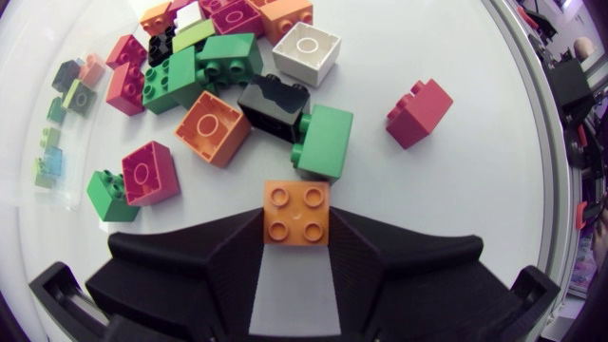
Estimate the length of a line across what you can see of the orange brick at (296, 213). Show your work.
Real size ≈ 3.1 cm
Endpoints: (296, 180), (296, 245)
Size in pixels = 245 - 180 = 65 px
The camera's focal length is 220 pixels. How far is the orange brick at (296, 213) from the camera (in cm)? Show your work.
Depth = focal length * real size / size in pixels = 220 * 3.1 / 65 = 10.5 cm
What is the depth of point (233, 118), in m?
0.12
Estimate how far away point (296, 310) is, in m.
0.10
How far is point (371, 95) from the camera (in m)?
0.13
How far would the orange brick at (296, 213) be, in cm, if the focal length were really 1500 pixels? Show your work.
Depth = focal length * real size / size in pixels = 1500 * 3.1 / 65 = 71.5 cm
